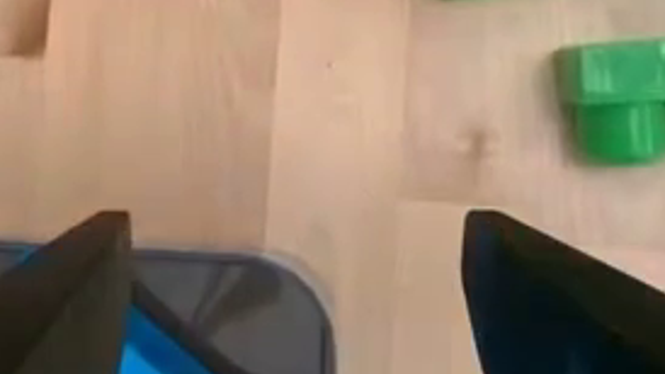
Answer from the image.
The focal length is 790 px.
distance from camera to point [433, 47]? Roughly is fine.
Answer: 28 cm
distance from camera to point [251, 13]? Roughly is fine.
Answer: 29 cm
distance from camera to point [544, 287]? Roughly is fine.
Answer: 9 cm
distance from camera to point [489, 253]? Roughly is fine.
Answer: 10 cm
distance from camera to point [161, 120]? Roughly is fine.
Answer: 29 cm
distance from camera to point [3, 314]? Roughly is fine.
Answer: 7 cm
